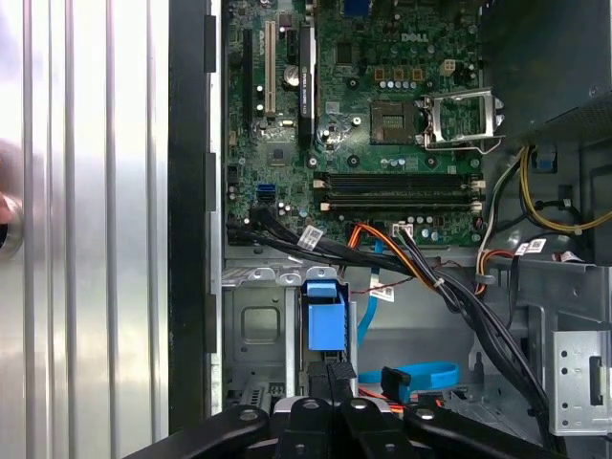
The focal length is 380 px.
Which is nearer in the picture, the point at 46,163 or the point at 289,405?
the point at 289,405

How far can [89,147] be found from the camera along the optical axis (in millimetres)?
371

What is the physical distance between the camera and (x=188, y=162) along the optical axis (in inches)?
7.85

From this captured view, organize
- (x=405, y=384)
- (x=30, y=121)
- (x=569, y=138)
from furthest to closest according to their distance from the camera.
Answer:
(x=30, y=121) → (x=569, y=138) → (x=405, y=384)

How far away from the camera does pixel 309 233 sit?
288mm

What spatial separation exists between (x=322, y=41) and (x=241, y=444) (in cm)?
36.1

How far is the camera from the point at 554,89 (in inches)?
10.88

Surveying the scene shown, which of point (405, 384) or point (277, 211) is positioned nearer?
point (405, 384)

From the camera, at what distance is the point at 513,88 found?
0.325 meters

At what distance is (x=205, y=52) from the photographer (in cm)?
20.2

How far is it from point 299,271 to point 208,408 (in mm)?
93

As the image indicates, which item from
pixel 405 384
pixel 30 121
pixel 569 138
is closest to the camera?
pixel 405 384

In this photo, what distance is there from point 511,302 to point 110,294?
0.360 meters

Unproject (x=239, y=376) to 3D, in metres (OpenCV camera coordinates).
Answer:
(-0.062, 0.138, 0.367)

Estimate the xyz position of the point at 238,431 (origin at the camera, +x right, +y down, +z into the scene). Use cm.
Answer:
(-1.7, 5.2, 9.8)

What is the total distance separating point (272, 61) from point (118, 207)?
204 millimetres

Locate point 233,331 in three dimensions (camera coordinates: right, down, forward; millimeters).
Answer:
(-68, 95, 369)

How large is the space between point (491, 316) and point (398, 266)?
0.079 m

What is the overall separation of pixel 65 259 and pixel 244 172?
0.646 ft

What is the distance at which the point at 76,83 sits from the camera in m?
0.371

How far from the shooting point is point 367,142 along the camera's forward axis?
1.193 ft

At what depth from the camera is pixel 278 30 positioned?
360 millimetres

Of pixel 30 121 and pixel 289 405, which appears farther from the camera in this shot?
pixel 30 121
